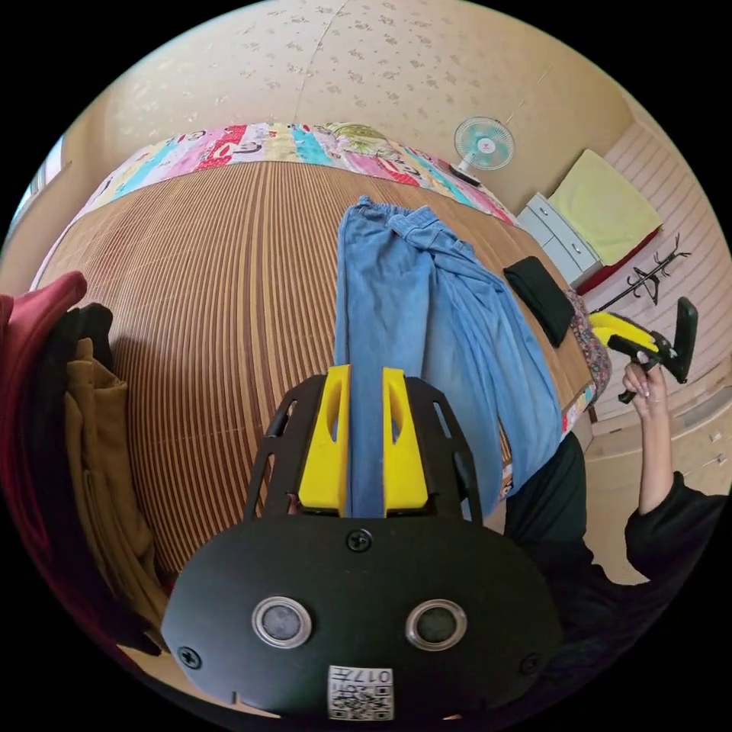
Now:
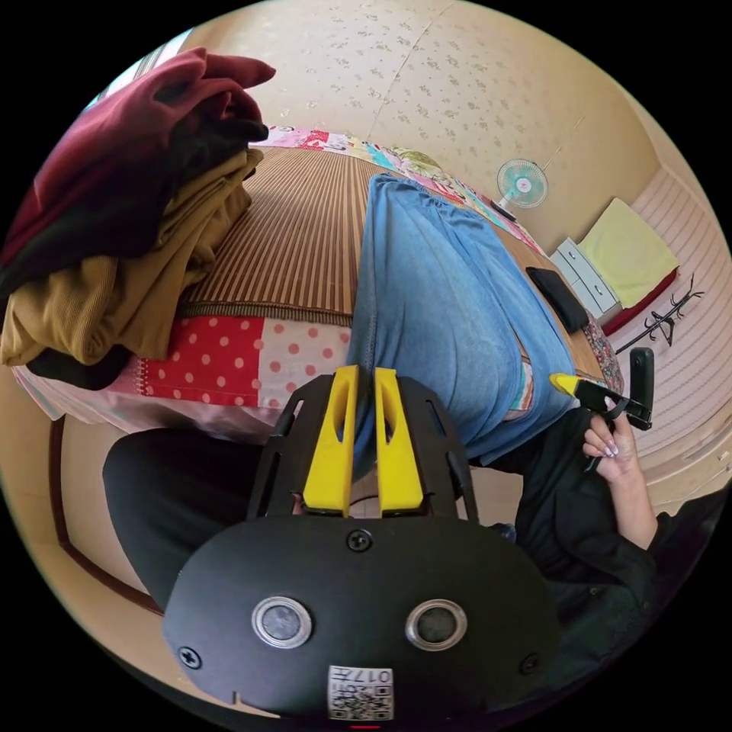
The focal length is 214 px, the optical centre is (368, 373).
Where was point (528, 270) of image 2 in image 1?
[507, 273]
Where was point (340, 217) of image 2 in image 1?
[236, 357]
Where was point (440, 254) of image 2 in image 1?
[390, 353]
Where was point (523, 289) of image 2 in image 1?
[503, 326]
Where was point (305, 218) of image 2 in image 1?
[192, 390]
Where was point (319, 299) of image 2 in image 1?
hidden
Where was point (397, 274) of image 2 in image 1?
hidden
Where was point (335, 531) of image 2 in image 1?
on the gripper
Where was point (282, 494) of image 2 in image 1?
on the gripper
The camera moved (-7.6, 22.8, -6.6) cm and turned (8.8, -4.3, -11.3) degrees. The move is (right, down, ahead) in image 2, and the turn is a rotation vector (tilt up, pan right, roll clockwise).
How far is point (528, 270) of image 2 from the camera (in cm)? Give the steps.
Match in image 1: (507, 273)
Lens distortion: too large to triangulate
Depth ≈ 54.5 cm
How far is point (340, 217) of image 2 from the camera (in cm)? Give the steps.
Match in image 1: (236, 357)
Lens distortion: too large to triangulate
Depth ≈ 27.7 cm
